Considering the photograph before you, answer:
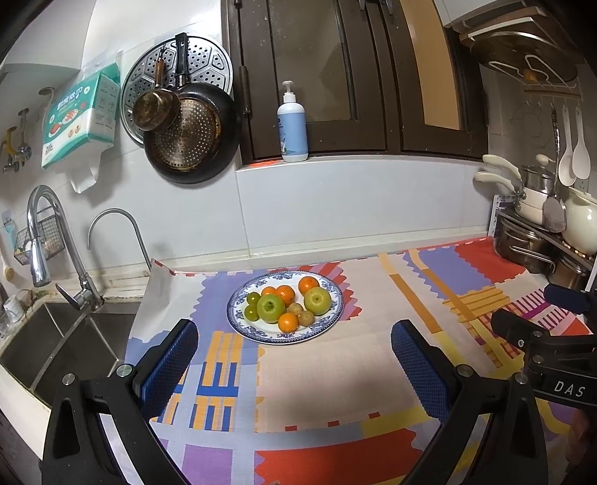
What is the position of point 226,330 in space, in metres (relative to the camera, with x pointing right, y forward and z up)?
(-0.127, 0.379, -0.155)

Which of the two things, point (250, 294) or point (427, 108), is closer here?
point (250, 294)

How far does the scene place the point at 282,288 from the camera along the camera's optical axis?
42.6 centimetres

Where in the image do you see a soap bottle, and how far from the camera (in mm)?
(293, 125), 451 mm

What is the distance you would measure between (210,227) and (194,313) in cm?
20.2

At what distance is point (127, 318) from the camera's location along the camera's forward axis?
1.452 ft

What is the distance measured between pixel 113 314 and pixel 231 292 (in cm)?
35.3

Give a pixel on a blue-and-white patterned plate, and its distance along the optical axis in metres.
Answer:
[333,319], 0.369 metres

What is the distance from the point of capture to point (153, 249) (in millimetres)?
530

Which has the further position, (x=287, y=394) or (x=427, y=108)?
(x=427, y=108)

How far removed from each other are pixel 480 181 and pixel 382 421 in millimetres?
617

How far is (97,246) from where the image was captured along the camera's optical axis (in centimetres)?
50.7

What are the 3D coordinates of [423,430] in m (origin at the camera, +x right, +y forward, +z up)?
(0.147, 0.175, -0.214)

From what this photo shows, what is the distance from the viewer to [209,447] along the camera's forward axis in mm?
179

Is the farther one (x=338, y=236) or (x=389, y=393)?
(x=338, y=236)

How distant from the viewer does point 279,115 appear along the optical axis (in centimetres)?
44.7

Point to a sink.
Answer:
(68, 346)

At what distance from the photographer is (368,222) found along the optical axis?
0.544 m

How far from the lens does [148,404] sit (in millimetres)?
52

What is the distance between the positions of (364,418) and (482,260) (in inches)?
20.94
